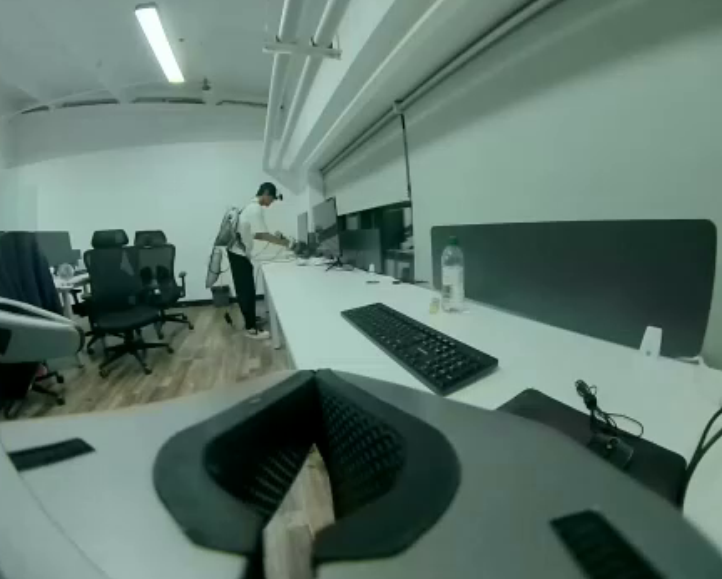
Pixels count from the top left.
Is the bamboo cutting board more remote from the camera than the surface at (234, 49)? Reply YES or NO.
Not in this picture
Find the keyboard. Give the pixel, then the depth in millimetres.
(418, 345), 531 millimeters
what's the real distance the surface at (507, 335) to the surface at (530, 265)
About 188 millimeters
